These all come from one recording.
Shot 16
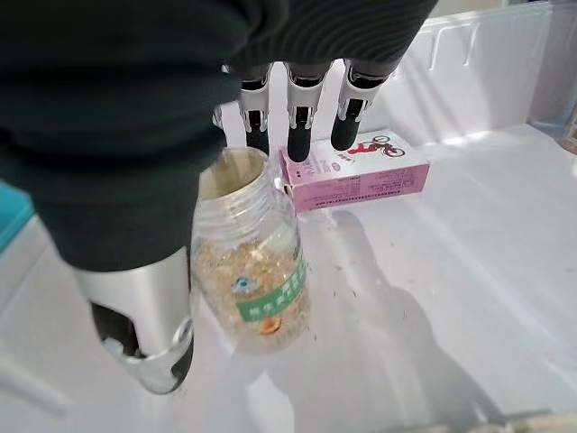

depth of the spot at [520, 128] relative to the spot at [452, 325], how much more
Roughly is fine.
~0.12 m
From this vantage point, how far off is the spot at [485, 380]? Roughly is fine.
~0.12 m
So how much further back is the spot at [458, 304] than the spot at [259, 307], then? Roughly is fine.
~0.03 m
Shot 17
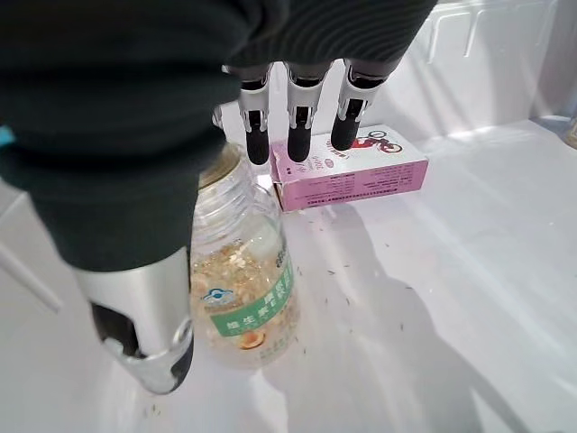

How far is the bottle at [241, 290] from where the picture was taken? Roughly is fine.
~0.10 m
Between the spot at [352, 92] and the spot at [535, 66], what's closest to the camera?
the spot at [352, 92]
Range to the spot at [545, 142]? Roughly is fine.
~0.23 m
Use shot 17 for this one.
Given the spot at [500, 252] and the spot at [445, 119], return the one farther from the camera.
the spot at [445, 119]
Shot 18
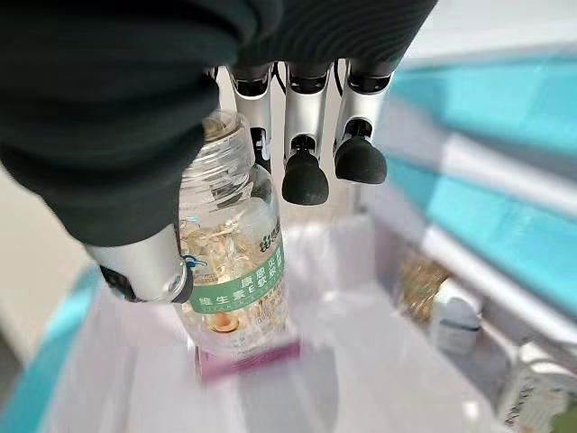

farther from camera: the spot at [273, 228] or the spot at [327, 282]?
the spot at [327, 282]
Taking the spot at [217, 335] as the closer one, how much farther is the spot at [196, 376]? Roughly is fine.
~0.16 m
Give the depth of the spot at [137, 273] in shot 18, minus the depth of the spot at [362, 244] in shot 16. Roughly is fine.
-0.13 m
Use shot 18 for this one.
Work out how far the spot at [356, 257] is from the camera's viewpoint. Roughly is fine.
~0.37 m
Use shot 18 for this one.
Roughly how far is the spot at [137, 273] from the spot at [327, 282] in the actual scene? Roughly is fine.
~0.32 m
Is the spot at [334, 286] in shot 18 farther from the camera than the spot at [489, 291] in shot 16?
yes
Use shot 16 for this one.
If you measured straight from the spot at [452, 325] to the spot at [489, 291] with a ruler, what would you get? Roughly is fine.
~0.03 m
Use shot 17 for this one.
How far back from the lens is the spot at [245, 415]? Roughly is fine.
~0.12 m
